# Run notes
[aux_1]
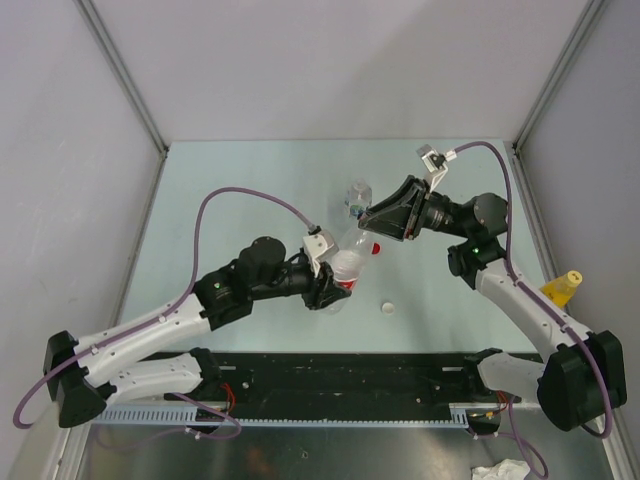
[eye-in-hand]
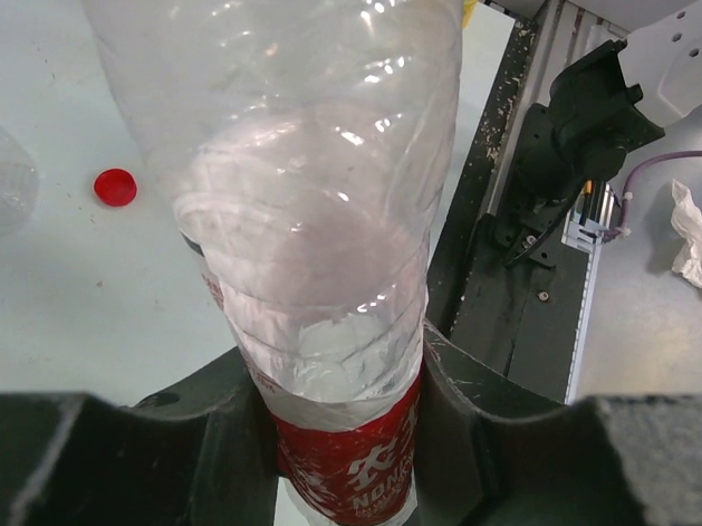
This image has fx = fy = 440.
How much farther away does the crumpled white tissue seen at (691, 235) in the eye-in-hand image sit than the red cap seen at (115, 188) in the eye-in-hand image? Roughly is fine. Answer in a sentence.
It's 9 cm deeper.
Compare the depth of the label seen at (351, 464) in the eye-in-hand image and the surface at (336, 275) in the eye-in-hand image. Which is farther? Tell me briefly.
the label seen at (351, 464) in the eye-in-hand image
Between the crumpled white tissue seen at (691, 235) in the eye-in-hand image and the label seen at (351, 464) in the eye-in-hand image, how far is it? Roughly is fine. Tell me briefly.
~52 cm
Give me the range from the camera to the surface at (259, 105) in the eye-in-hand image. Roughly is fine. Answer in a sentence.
I'd estimate 6 cm.
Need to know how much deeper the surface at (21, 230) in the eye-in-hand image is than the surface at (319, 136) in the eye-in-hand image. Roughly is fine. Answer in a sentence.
The gap is 29 cm.
